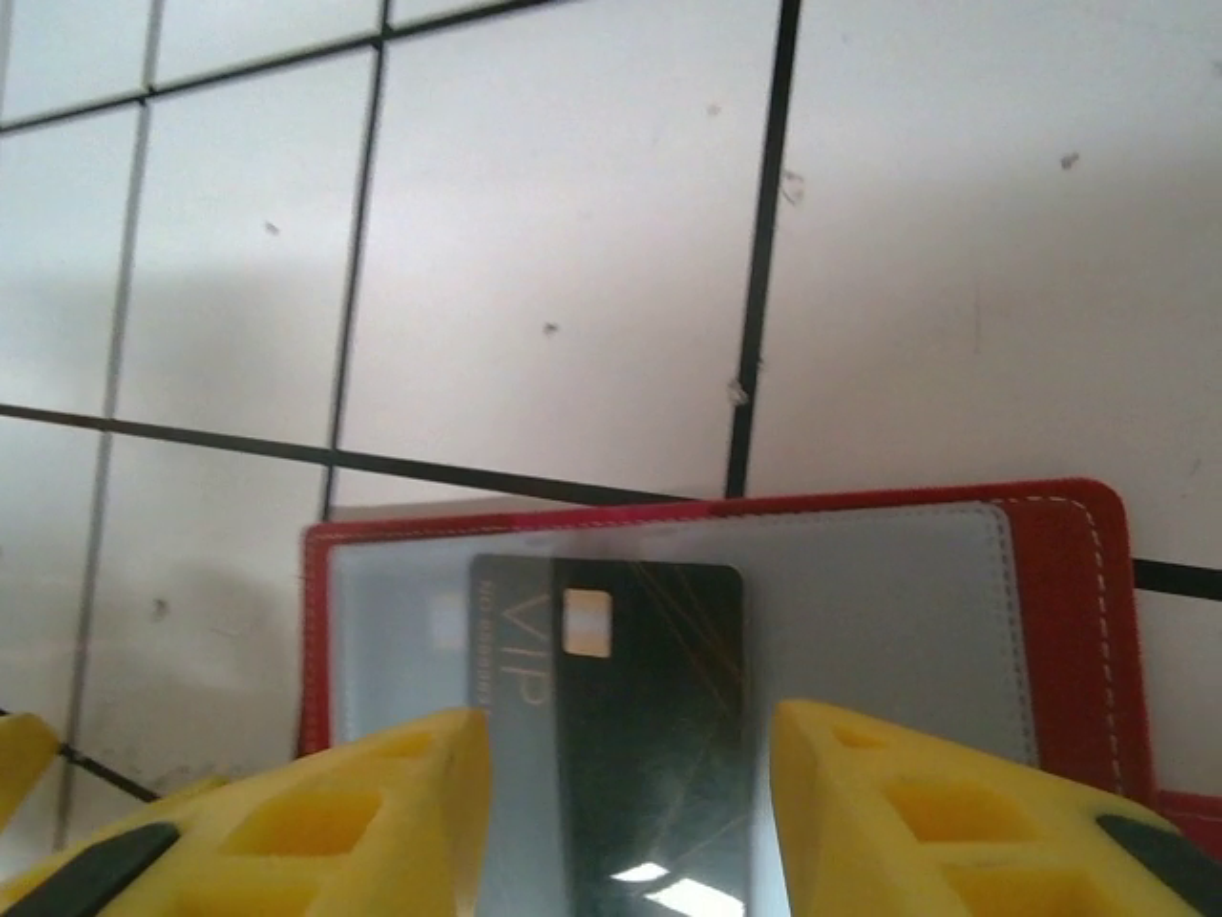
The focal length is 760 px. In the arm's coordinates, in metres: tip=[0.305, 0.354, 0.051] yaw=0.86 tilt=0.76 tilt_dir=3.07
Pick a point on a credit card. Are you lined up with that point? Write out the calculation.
Credit card: pixel (617, 738)
Spot straight below the gripper: (731, 698)
Offset right in the picture: about -0.020 m
Offset up in the picture: about -0.008 m
Picture right, in the arm's axes = (cos(yaw), sin(yaw)) = (cos(0.86), sin(0.86)) = (0.652, 0.758)
Picture up, in the arm's axes = (-sin(yaw), cos(yaw)) = (-0.758, 0.652)
Move = offset right * picture right + offset up * picture up = -0.020 * (0.652, 0.758) + (-0.008) * (-0.758, 0.652) = (-0.007, -0.020) m
Target = tip + move = (0.305, 0.354) + (-0.007, -0.020) = (0.298, 0.334) m
Length of the move = sqrt((-0.007)^2 + (-0.020)^2) = 0.021 m
Lined up (within 0.02 m)? 0.021 >= 0.02, so no
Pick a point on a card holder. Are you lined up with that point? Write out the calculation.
Card holder: pixel (898, 593)
Spot straight below the gripper: (731, 698)
Offset right in the picture: about 0.027 m
Offset up in the picture: about 0.016 m
Picture right, in the arm's axes = (cos(yaw), sin(yaw)) = (cos(0.86), sin(0.86)) = (0.652, 0.758)
Picture up, in the arm's axes = (-sin(yaw), cos(yaw)) = (-0.758, 0.652)
Move = offset right * picture right + offset up * picture up = 0.027 * (0.652, 0.758) + 0.016 * (-0.758, 0.652) = (0.005, 0.031) m
Target = tip + move = (0.305, 0.354) + (0.005, 0.031) = (0.310, 0.385) m
Length of the move = sqrt(0.005^2 + 0.031^2) = 0.031 m
Lined up (within 0.02 m)? 0.031 >= 0.02, so no
